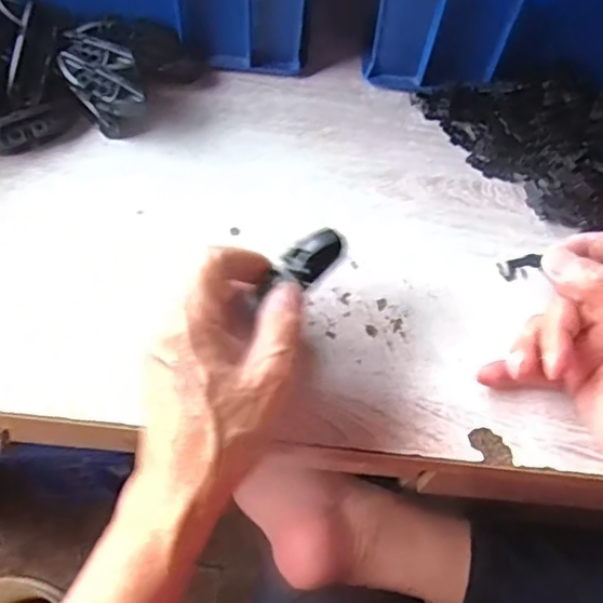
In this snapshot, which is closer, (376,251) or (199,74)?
(376,251)

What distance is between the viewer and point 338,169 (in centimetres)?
45.7

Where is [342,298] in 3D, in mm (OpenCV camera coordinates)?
(26, -2, 409)

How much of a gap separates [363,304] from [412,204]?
88 mm

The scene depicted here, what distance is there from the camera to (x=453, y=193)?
0.455 meters

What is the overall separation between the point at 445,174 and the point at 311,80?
13.1 centimetres

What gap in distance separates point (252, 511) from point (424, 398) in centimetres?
25.6

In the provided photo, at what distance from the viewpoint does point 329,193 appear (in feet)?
1.464

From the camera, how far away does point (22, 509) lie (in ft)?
3.521

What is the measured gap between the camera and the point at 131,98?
1.405 ft

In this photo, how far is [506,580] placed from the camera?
52.5 centimetres

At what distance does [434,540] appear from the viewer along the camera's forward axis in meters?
0.528

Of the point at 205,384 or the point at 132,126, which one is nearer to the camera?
the point at 205,384

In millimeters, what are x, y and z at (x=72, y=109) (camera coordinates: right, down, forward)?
(-161, -135, 450)

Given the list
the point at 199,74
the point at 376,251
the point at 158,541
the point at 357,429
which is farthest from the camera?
the point at 199,74

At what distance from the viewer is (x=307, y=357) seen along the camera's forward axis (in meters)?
0.386

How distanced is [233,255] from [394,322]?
0.125 m

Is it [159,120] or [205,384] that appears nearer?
[205,384]

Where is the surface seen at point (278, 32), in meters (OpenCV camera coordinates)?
(-0.017, -0.195, 0.464)

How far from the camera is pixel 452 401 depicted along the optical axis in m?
0.382

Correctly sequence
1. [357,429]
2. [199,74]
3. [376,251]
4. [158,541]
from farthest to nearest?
1. [199,74]
2. [376,251]
3. [357,429]
4. [158,541]

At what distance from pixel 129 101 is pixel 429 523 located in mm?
401

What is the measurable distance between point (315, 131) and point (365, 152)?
42 millimetres
